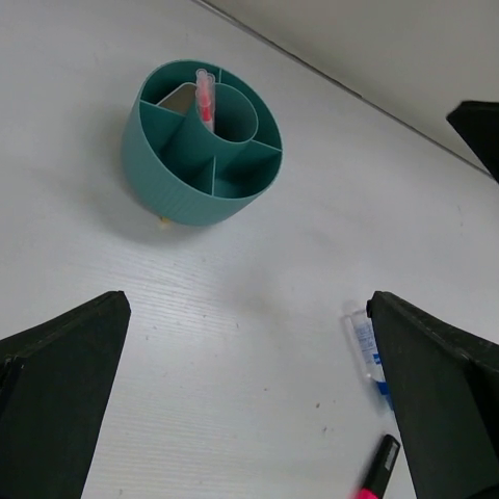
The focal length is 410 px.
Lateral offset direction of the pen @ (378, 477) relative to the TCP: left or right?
right
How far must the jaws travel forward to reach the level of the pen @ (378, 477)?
0.010 m
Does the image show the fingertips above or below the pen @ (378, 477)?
above
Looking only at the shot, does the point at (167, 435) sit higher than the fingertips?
no
